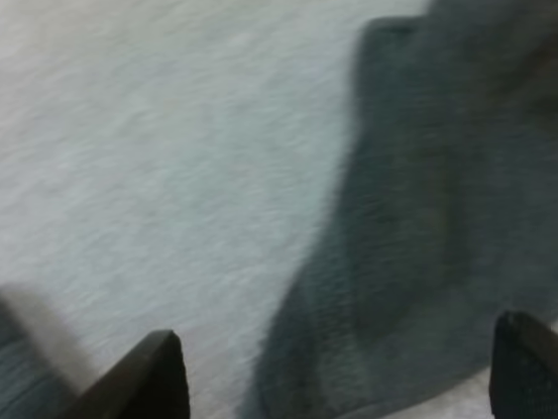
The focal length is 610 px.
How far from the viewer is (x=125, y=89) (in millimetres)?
350

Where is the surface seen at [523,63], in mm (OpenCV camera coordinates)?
(134, -80, 335)

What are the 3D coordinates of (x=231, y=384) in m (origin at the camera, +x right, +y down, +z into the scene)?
(-0.022, 0.082, 0.289)

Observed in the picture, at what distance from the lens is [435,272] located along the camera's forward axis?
0.990 ft

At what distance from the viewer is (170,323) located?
302 mm

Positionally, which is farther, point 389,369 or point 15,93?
point 15,93

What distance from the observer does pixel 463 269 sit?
304mm

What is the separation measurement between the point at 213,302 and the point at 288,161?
0.278ft

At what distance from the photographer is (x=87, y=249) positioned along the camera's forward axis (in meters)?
0.318

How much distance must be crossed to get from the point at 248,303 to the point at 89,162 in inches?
4.59

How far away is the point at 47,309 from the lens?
0.308 meters

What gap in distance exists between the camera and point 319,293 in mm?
302

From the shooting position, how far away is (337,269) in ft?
1.002

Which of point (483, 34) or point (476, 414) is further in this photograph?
point (483, 34)

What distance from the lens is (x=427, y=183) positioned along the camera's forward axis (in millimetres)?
318

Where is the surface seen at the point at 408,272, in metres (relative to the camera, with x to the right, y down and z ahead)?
(0.064, 0.031, 0.301)

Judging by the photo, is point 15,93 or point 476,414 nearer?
point 476,414

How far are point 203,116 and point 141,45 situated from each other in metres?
0.059

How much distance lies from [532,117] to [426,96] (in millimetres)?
57

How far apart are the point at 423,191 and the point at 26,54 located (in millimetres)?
235

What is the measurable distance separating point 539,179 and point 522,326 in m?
0.246
